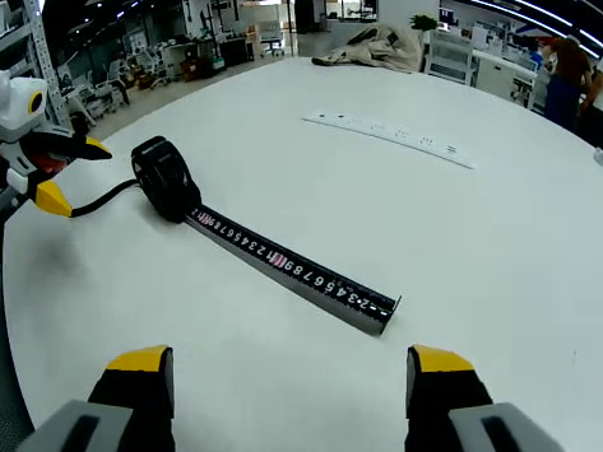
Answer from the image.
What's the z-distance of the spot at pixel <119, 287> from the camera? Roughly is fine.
22 centimeters
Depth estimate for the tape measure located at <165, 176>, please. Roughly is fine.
25 centimeters
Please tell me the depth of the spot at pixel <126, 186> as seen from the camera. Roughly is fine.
34 centimeters
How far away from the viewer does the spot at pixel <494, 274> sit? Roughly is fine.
21 centimeters
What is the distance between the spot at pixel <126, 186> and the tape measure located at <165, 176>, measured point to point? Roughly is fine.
16 centimeters
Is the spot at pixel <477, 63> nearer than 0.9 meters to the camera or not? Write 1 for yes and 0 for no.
0
